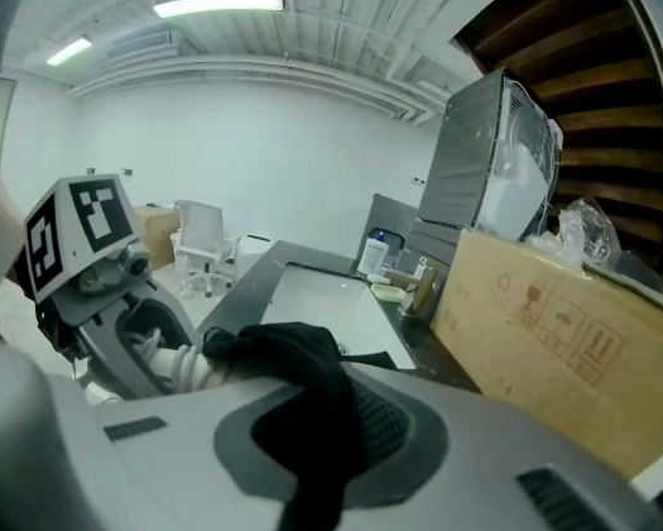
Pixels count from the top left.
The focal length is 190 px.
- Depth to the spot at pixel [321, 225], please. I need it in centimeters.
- 252.8 centimeters
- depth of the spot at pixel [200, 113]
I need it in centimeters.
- 189.6 centimeters
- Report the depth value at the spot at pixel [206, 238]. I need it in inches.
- 62.9 inches
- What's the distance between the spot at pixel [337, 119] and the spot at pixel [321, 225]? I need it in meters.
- 1.454 meters
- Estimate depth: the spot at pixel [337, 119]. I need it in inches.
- 84.7 inches
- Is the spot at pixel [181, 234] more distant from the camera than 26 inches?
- yes
